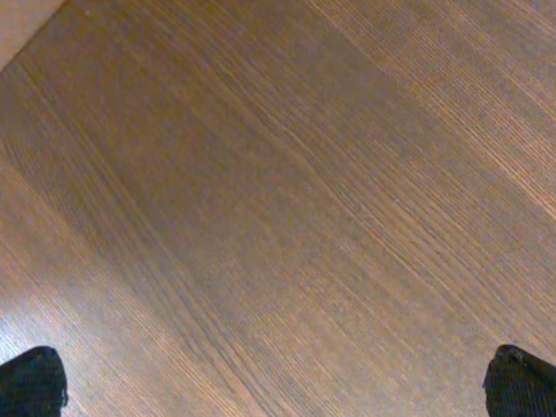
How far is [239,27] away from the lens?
382 millimetres

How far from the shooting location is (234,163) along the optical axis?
37.0cm

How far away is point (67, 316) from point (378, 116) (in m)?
0.31

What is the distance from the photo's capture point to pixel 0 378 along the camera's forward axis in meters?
0.08

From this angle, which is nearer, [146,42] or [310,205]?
[310,205]

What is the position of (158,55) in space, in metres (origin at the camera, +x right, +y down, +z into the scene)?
(-0.106, -0.136, 0.387)

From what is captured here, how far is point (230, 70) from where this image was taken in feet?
1.24

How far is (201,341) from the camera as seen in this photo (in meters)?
0.36

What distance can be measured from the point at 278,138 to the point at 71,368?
263mm

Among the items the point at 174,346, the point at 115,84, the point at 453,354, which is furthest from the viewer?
the point at 115,84

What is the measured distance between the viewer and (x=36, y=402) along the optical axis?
3.33 inches

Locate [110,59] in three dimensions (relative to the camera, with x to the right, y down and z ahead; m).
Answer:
(-0.151, -0.134, 0.392)

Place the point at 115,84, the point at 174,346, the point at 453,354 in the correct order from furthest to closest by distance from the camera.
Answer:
the point at 115,84, the point at 174,346, the point at 453,354

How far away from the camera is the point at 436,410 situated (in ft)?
1.09

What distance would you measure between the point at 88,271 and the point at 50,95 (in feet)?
0.54

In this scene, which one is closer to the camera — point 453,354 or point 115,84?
point 453,354

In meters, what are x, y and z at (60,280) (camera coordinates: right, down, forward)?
(-0.188, 0.062, 0.376)

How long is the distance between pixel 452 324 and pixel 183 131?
0.27m

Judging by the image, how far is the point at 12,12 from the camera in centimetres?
37.2

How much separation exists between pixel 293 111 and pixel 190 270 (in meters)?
0.16

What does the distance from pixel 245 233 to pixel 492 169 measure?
20.8cm

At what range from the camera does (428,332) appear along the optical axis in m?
0.34

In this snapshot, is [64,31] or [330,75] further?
[64,31]
